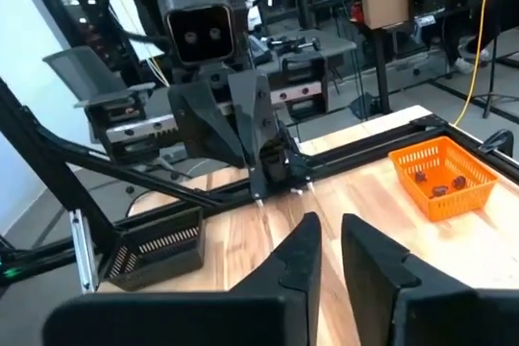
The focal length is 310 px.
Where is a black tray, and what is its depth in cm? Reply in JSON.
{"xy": [160, 245], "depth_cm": 58.5}
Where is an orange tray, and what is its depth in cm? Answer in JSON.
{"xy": [436, 158], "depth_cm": 57.6}
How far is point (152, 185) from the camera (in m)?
0.577
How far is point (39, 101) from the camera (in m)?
2.614
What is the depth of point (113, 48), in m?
2.966
